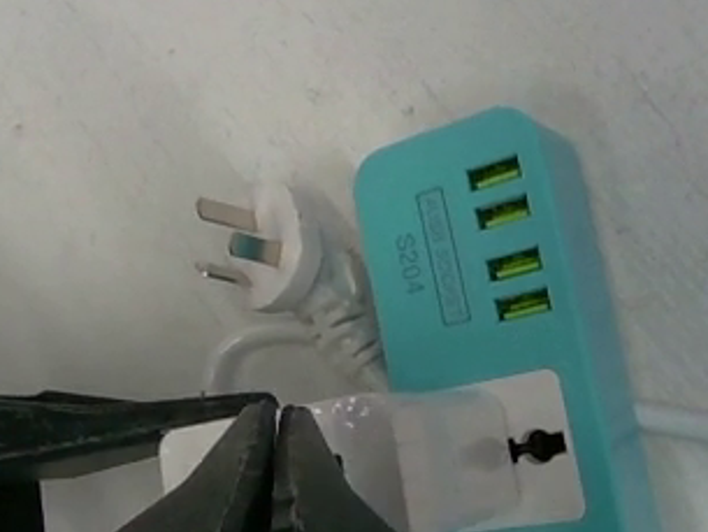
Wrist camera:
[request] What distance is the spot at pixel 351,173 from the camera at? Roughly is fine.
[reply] approximately 27 cm
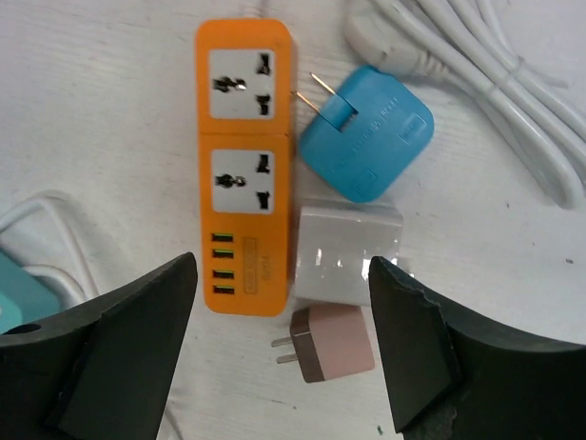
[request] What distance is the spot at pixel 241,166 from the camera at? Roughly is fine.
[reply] approximately 20 cm
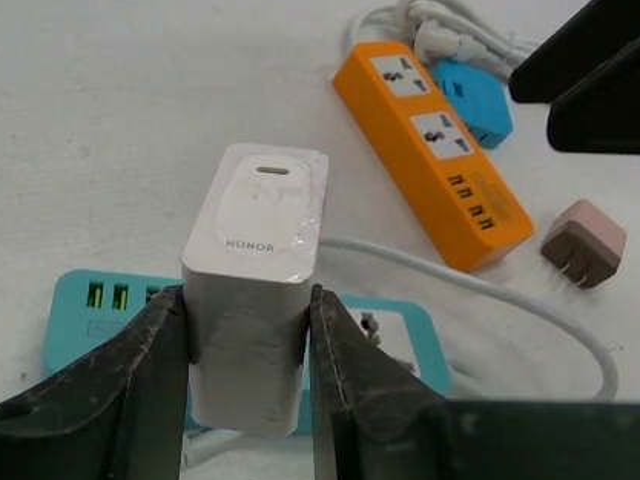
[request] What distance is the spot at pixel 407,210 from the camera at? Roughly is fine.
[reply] approximately 37 cm
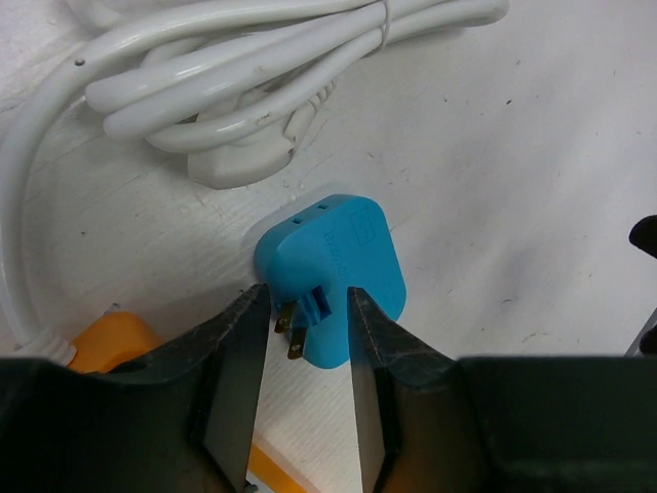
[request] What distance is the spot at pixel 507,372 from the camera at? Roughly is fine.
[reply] approximately 3 cm
